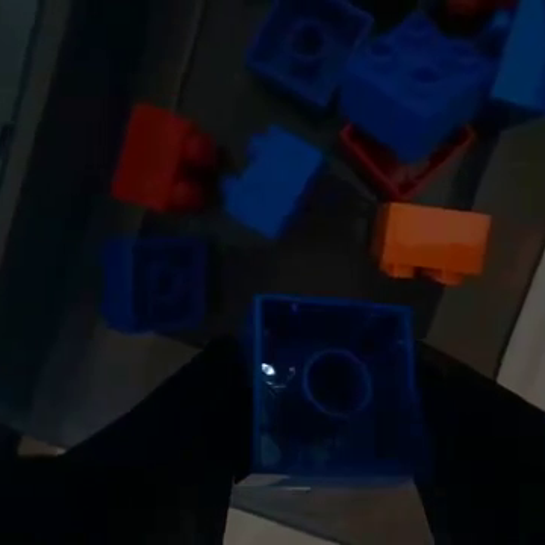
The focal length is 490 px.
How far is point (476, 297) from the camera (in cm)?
18.8
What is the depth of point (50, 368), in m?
0.196
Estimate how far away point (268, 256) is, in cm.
19.0
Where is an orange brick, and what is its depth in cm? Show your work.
Location: (430, 239)
Edge pixels: (375, 236), (485, 252)
Size in the image = sqrt((485 - 375)**2 + (252 - 236)**2) = 111 px
Actual size ~ 3.4 cm
Depth = focal length * actual size / size in the image = 490 * 3.4 / 111 = 15.0 cm
